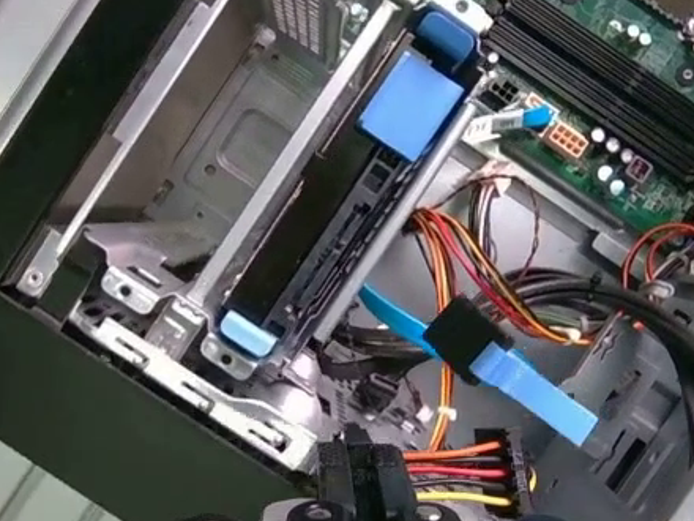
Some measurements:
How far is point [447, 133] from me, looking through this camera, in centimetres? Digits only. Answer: 19.4
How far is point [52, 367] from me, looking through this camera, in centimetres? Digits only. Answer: 16.9
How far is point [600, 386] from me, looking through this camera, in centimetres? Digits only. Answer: 29.5
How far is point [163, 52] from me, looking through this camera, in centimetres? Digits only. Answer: 16.8
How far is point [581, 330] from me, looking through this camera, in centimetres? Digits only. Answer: 32.3
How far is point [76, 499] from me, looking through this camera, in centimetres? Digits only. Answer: 35.2
